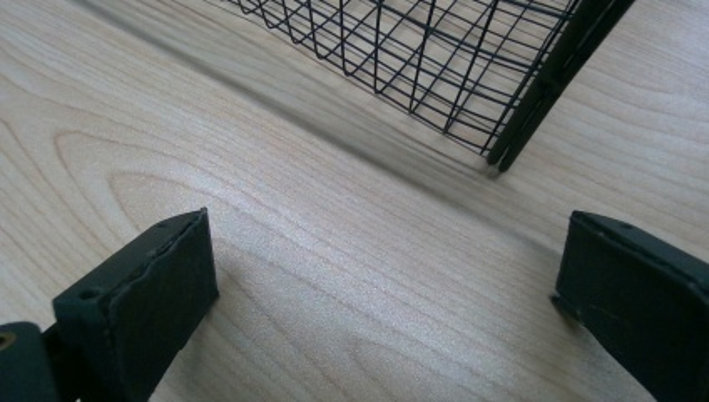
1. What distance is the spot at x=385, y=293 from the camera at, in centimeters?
9.7 cm
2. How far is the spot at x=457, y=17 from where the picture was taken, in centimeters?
14.8 cm
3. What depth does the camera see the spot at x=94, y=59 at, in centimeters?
13.6 cm
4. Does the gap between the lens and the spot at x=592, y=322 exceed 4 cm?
yes
